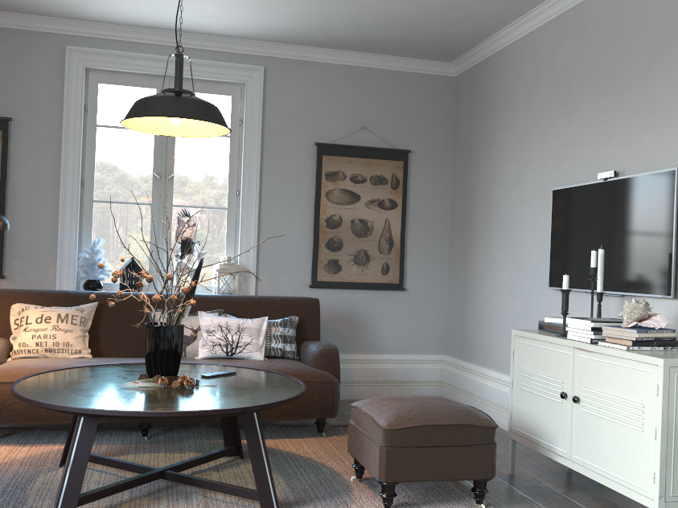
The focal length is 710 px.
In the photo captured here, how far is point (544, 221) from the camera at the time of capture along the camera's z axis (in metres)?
4.49

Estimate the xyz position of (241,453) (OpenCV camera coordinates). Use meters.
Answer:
(-0.51, 1.05, 3.75)

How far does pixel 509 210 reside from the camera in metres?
4.93

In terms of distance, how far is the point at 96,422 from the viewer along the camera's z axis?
9.27 ft

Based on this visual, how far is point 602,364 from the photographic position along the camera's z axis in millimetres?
3018

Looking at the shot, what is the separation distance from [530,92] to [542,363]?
205cm

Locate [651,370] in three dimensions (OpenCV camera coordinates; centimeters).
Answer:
(119, 45, 273)

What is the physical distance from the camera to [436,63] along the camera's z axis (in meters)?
5.80

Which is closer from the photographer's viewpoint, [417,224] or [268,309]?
[268,309]

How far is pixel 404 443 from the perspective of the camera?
3.01m

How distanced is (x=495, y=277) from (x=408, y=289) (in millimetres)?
895

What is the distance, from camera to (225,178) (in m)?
5.47

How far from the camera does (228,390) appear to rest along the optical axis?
3.15 meters

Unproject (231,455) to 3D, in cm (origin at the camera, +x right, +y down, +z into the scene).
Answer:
(-58, 108, 381)

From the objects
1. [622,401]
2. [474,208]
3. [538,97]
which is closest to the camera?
[622,401]

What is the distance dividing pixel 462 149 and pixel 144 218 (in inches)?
100.0

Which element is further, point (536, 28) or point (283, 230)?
point (283, 230)

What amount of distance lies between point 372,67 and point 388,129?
513 millimetres

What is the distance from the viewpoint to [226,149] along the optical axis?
5472mm

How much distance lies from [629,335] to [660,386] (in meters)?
0.33

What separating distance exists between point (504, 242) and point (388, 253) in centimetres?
106

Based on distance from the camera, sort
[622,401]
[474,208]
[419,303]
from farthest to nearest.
[419,303] → [474,208] → [622,401]

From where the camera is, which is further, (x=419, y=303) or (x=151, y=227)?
(x=419, y=303)
